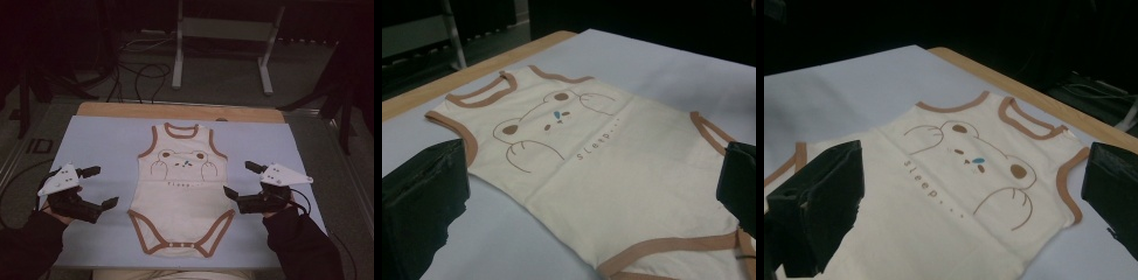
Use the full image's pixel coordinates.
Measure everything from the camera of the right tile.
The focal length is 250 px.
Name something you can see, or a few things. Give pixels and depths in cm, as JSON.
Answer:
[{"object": "bodysuit", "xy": [974, 175], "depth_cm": 32.0}]

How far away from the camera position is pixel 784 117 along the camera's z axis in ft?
1.276

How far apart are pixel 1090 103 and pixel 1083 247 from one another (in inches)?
71.97

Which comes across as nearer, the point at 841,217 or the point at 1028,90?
the point at 841,217

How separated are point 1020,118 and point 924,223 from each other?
25.4cm

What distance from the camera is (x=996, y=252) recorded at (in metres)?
0.243

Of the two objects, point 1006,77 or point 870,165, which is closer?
point 870,165

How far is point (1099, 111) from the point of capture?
1737 mm

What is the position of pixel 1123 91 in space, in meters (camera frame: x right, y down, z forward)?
(1.341, -0.378, 1.983)

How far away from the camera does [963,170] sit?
32.7 cm

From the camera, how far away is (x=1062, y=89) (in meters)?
1.954

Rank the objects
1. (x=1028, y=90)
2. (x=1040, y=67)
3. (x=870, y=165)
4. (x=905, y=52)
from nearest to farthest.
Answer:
(x=870, y=165) → (x=1028, y=90) → (x=905, y=52) → (x=1040, y=67)

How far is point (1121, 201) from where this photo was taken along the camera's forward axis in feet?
0.244

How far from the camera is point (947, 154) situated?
34.7 centimetres

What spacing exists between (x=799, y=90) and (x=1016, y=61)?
146.6cm

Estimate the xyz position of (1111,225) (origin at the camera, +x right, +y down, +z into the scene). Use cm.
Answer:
(4.9, 2.6, 7.8)

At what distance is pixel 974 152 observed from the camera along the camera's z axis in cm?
35.4

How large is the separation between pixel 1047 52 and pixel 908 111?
1.467m
